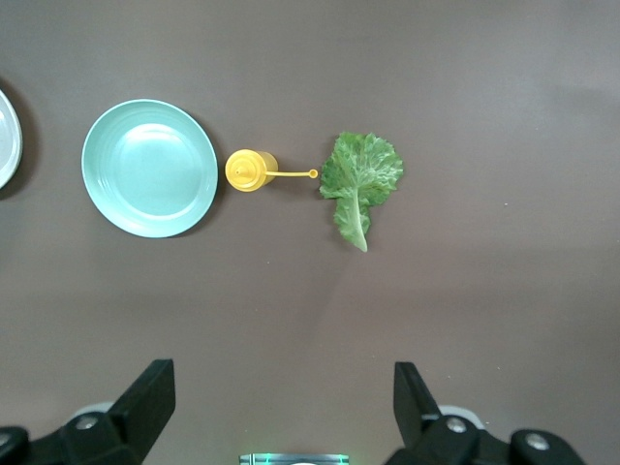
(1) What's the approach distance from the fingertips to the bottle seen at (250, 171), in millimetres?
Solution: 269mm
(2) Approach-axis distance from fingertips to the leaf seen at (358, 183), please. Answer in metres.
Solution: 0.397m
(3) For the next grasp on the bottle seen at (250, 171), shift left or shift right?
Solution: left
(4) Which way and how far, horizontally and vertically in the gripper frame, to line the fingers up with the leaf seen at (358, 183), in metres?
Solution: right 0.082m, then up 0.088m
